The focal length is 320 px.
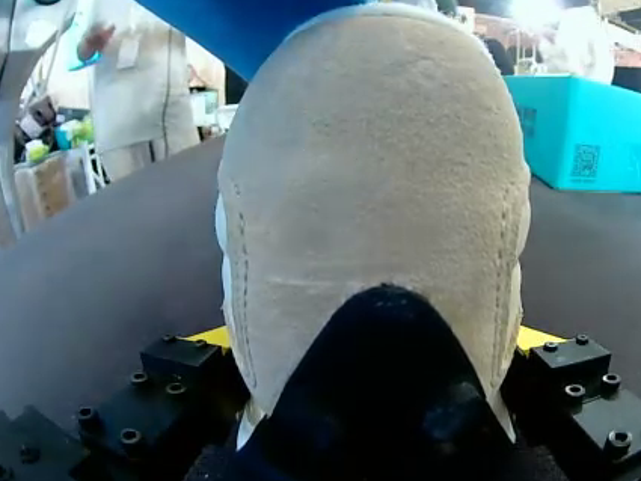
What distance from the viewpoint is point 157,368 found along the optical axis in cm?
7.5

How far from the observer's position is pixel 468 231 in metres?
0.056

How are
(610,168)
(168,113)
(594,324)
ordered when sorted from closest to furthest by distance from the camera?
(594,324)
(610,168)
(168,113)

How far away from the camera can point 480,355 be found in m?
0.061

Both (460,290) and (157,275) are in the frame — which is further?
(157,275)

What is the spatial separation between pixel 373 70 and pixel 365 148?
0.016 m

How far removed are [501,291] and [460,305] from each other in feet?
0.038

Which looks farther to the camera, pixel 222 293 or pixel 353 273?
pixel 222 293

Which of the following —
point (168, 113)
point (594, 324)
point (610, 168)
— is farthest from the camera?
point (168, 113)

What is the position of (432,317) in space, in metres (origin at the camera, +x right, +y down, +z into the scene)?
(0.020, 0.015, 0.056)

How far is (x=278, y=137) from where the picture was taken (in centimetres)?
6.1

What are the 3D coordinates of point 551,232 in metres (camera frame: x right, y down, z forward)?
(0.187, -0.002, 0.211)

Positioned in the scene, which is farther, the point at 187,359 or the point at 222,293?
the point at 222,293

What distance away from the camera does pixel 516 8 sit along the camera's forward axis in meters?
3.608

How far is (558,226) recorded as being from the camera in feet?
0.716

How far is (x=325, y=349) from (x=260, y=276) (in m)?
0.020

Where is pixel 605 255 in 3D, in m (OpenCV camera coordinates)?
(0.211, 0.018, 0.168)

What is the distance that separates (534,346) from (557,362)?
0.020 m

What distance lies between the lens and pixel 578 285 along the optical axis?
14.8 cm

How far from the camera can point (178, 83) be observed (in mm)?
819

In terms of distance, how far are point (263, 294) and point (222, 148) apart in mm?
607

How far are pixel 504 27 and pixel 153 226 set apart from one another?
20.245 ft

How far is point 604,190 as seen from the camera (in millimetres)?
280
